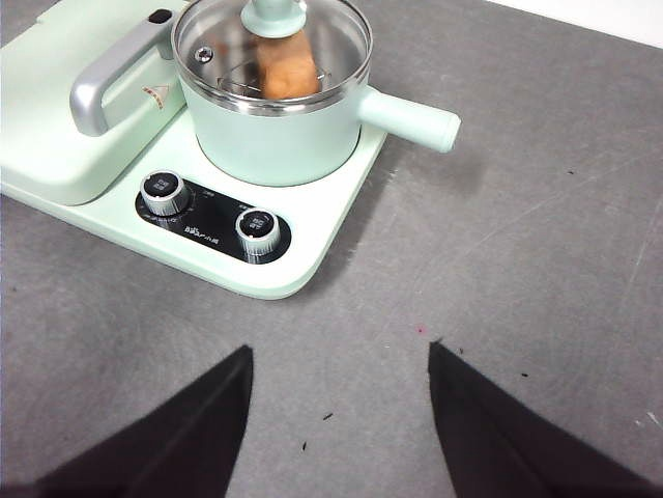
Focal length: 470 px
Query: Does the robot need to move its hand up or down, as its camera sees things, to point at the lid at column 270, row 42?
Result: up
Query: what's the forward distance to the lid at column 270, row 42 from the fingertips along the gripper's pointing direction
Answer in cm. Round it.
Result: 29
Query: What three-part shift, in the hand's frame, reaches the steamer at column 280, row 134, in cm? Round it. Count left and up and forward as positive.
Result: [+5, +2, +25]
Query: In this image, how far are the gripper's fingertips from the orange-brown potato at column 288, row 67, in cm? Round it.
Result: 30
